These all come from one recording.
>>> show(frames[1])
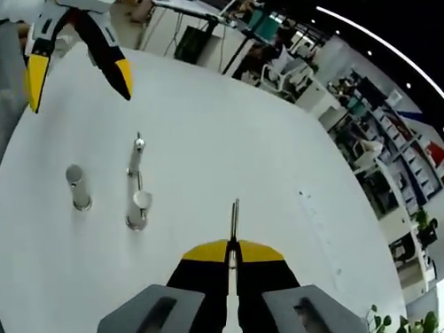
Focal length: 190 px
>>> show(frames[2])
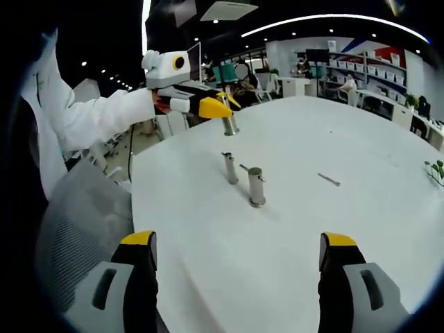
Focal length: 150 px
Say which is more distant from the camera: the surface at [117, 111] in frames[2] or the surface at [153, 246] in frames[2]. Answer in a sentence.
I think the surface at [117, 111] in frames[2].

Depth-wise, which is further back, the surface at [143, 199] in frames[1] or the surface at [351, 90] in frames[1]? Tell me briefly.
Looks like the surface at [351, 90] in frames[1].

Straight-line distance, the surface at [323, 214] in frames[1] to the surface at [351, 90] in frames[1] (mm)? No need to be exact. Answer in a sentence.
The distance is about 4225 millimeters.

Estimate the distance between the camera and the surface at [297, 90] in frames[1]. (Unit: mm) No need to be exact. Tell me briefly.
About 3143 millimeters.

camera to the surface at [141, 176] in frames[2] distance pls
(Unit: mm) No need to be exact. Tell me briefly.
370 millimeters from the camera.

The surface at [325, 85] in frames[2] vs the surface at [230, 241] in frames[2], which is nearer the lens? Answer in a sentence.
Pretty sure it's the surface at [230, 241] in frames[2].

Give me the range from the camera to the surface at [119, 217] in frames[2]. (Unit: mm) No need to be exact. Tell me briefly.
Roughly 236 millimeters from the viewpoint.

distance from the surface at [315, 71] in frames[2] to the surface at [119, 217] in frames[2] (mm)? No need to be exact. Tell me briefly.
About 4362 millimeters, straight-line.

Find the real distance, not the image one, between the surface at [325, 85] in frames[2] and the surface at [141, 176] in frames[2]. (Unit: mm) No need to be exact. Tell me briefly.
Roughly 4932 millimeters in a straight line.

